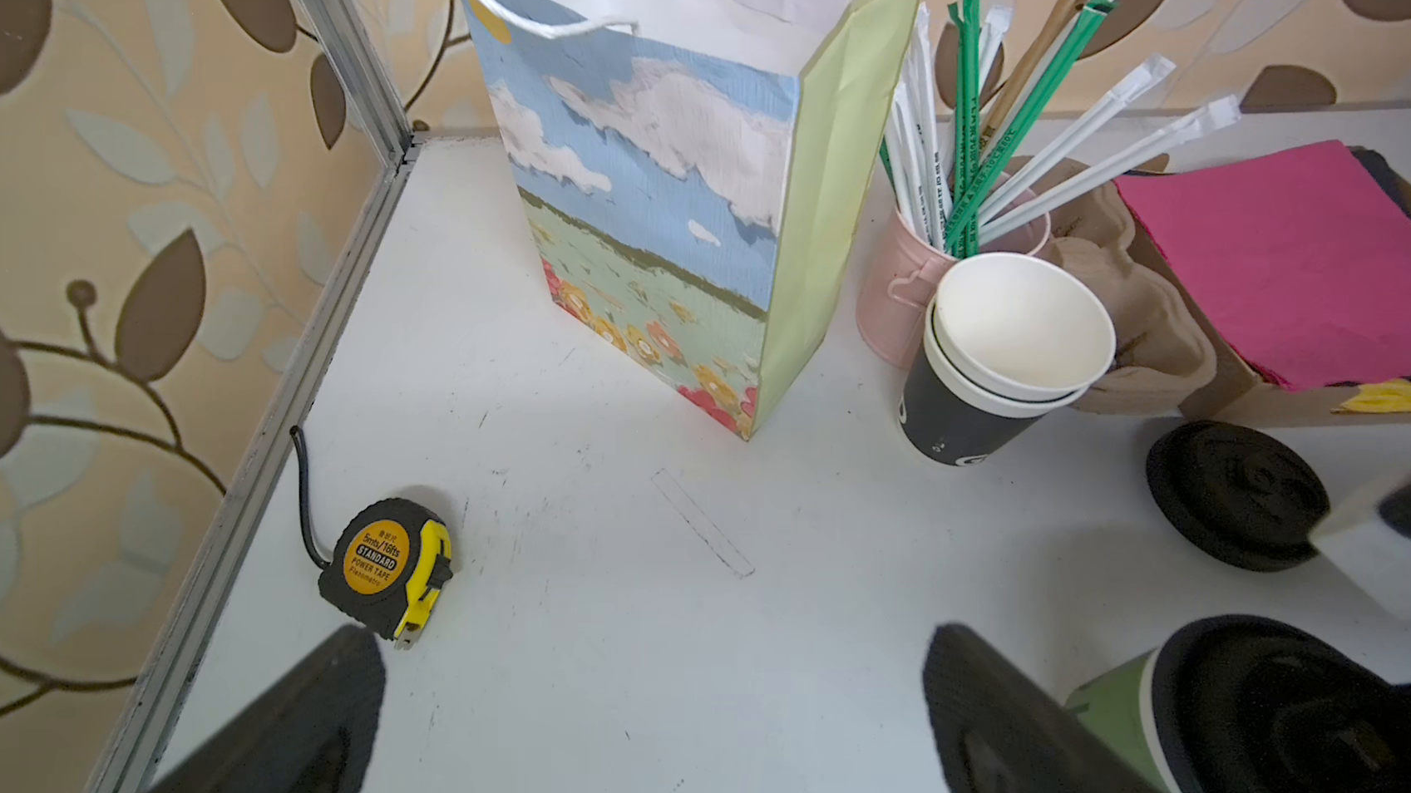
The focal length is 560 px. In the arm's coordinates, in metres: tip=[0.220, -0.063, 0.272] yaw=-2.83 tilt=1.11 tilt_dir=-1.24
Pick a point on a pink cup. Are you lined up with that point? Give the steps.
Pink cup: pixel (910, 267)
Spot straight below the gripper: (668, 755)
Offset right in the image: about 0.166 m
Offset up in the image: about 0.243 m
Image right, in the arm's axes = (cos(yaw), sin(yaw)) = (cos(-2.83), sin(-2.83)) = (-0.952, -0.307)
Image up, in the arm's axes = (-sin(yaw), cos(yaw)) = (0.307, -0.952)
Move = offset right * image right + offset up * image up = 0.166 * (-0.952, -0.307) + 0.243 * (0.307, -0.952) = (-0.083, -0.282) m
Target = tip + move = (0.220, -0.063) + (-0.083, -0.282) = (0.137, -0.345) m
Distance to move = sqrt((-0.083)^2 + (-0.282)^2) = 0.294 m
Lined up (within 0.02 m)? 0.294 >= 0.02, so no
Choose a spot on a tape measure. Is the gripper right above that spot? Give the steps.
Tape measure: pixel (388, 572)
Spot straight below the gripper: (668, 755)
Offset right in the image: about -0.168 m
Offset up in the image: about 0.087 m
Image right, in the arm's axes = (cos(yaw), sin(yaw)) = (cos(-2.83), sin(-2.83)) = (-0.952, -0.307)
Image up, in the arm's axes = (-sin(yaw), cos(yaw)) = (0.307, -0.952)
Move = offset right * image right + offset up * image up = -0.168 * (-0.952, -0.307) + 0.087 * (0.307, -0.952) = (0.187, -0.031) m
Target = tip + move = (0.220, -0.063) + (0.187, -0.031) = (0.407, -0.094) m
Distance to move = sqrt(0.187^2 + (-0.031)^2) = 0.190 m
Lined up (within 0.02 m)? 0.190 >= 0.02, so no
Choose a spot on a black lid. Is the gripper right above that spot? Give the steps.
Black lid: pixel (1236, 492)
Spot straight below the gripper: (668, 755)
Offset right in the image: about 0.353 m
Offset up in the image: about 0.120 m
Image right, in the arm's axes = (cos(yaw), sin(yaw)) = (cos(-2.83), sin(-2.83)) = (-0.952, -0.307)
Image up, in the arm's axes = (-sin(yaw), cos(yaw)) = (0.307, -0.952)
Move = offset right * image right + offset up * image up = 0.353 * (-0.952, -0.307) + 0.120 * (0.307, -0.952) = (-0.299, -0.223) m
Target = tip + move = (0.220, -0.063) + (-0.299, -0.223) = (-0.079, -0.286) m
Distance to move = sqrt((-0.299)^2 + (-0.223)^2) = 0.373 m
Lined up (within 0.02 m)? 0.373 >= 0.02, so no
